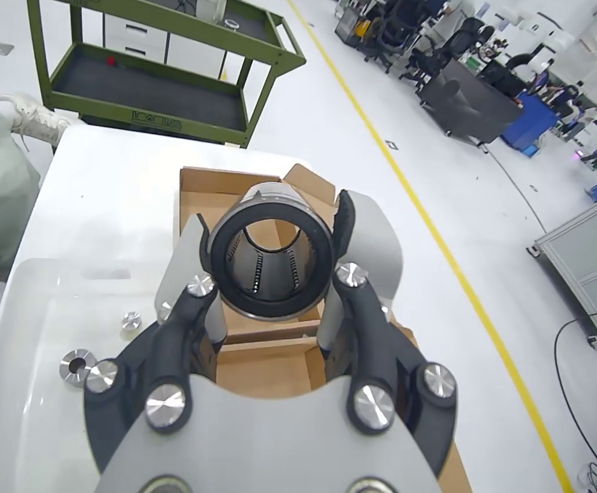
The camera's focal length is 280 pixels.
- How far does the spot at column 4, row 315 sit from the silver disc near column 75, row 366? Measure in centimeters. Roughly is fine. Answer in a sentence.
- It's about 10 cm.
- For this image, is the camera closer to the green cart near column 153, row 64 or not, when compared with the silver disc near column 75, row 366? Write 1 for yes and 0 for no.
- 0
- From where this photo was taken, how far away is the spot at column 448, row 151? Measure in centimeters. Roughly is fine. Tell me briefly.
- Estimated at 318 cm.
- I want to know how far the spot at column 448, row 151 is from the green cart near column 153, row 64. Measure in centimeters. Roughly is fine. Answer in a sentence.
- I get 323 cm.
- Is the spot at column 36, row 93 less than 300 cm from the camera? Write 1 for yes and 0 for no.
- 1
